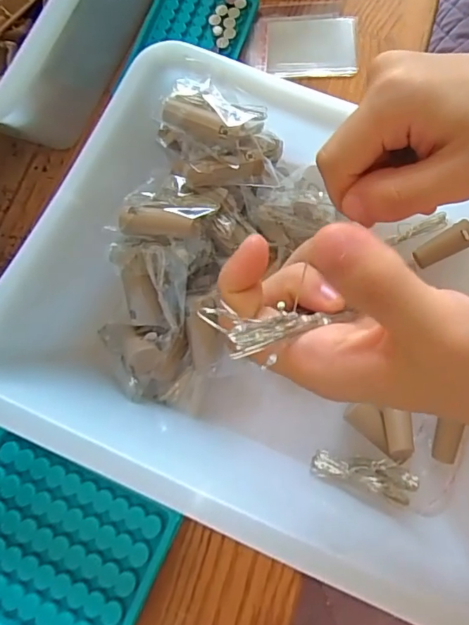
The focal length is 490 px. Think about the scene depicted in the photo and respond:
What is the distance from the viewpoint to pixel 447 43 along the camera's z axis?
0.478m

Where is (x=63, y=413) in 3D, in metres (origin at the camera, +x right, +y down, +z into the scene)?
(-0.086, 0.044, 0.323)

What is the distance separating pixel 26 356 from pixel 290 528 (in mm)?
195

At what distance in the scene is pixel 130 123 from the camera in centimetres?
33.3

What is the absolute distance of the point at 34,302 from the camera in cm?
34.3

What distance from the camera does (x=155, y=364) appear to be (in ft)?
1.231

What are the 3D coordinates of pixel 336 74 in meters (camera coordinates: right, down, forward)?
(0.091, -0.217, 0.388)

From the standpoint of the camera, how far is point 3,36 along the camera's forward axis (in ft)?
1.157

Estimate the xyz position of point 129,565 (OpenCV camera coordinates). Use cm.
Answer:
(-5.0, 13.5, 35.9)

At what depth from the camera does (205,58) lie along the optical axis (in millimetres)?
314

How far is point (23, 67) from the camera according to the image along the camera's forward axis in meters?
0.329

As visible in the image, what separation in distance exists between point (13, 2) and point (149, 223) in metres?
0.194

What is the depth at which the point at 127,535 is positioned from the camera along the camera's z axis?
0.360 metres

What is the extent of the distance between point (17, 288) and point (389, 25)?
363 millimetres

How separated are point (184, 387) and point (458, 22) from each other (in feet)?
1.606

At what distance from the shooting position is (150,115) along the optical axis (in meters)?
0.335
